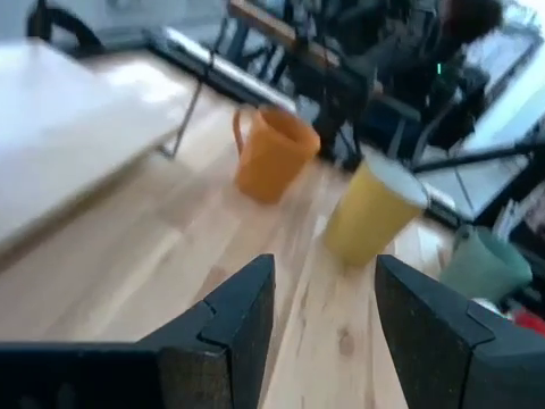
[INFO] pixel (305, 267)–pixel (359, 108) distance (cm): 34.1
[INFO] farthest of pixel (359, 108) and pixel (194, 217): pixel (359, 108)
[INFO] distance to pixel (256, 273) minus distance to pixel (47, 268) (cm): -19.7
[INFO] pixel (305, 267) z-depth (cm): 42.6
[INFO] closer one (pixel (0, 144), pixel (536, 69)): pixel (0, 144)
